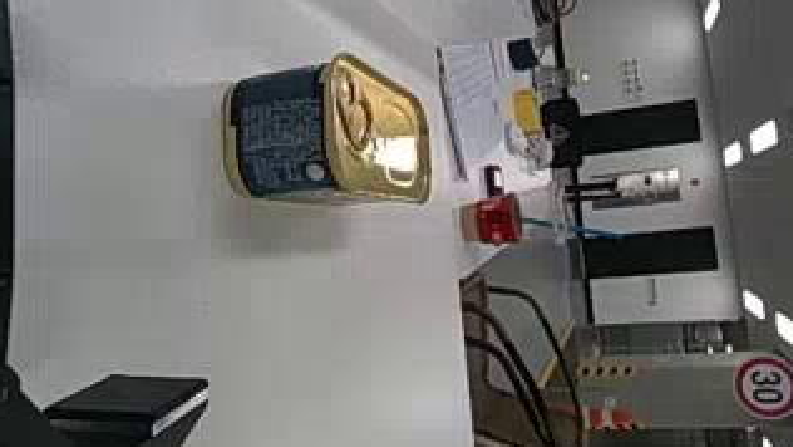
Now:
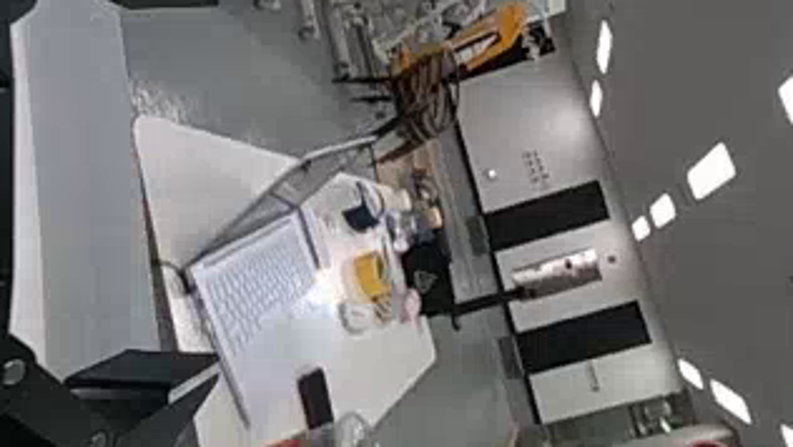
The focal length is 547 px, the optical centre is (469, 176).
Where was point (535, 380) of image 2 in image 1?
[595, 285]
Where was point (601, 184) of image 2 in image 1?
[697, 104]
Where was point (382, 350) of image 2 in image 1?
[525, 181]
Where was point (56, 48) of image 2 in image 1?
out of view
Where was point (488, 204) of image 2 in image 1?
[577, 108]
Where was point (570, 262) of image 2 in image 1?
[651, 178]
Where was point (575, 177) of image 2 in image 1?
[672, 93]
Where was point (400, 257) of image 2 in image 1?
[539, 108]
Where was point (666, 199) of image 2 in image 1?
[770, 125]
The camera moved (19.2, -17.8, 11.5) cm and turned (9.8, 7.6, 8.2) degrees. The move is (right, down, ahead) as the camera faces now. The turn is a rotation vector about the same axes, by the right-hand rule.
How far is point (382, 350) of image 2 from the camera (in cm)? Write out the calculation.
Same point in image 1: (525, 181)
Lens distortion: small
With the camera's turn undone = (525, 181) rotated by (-9.8, -7.6, -8.2) degrees = (460, 272)
Shift in x = 460 - 382 = 78 px
Pixels from centre = 460 - 469 = -9 px
Depth = (focal length * move right - pixels from centre * move ahead) / shift = (547 * 19.2 - (-9) * 11.5) / 78 = (10502.4 - (-103.5)) / 78 = 10605.9 / 78 = 136.0 cm
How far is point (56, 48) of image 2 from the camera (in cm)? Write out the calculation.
Same point in image 1: out of view, so can't triangulate
Depth ~ 43.8 cm
